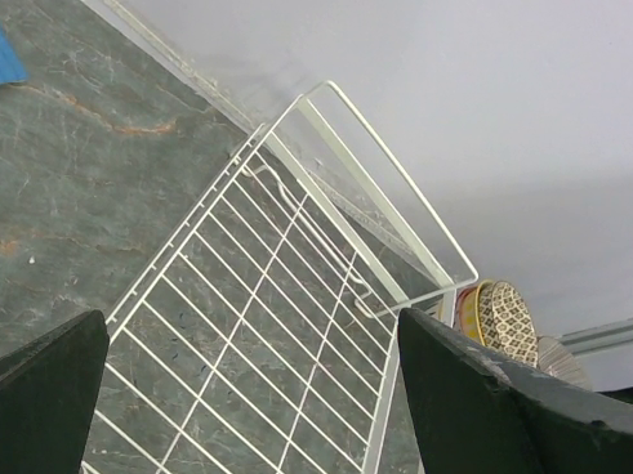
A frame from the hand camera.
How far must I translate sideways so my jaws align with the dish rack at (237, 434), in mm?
Estimate: 13 mm left.

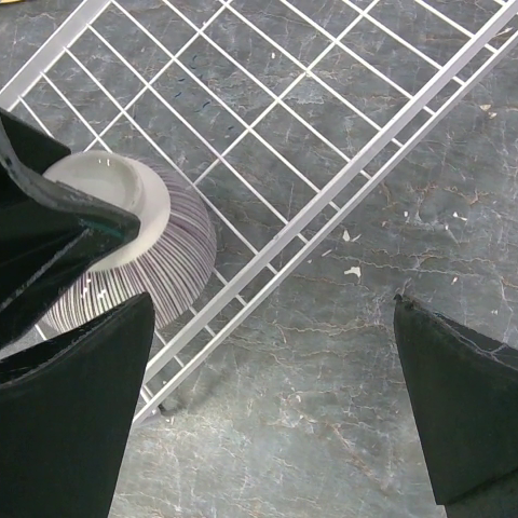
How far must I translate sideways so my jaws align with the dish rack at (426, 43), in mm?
Estimate: 111 mm right.

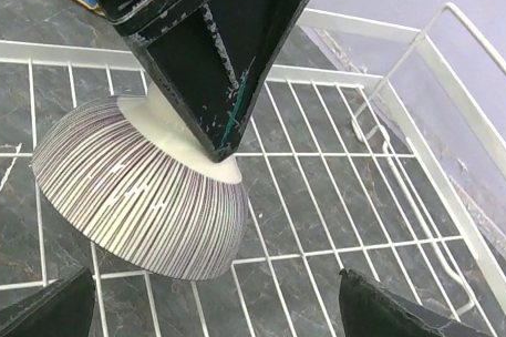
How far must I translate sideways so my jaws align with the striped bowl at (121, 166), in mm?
Estimate: 37 mm left.

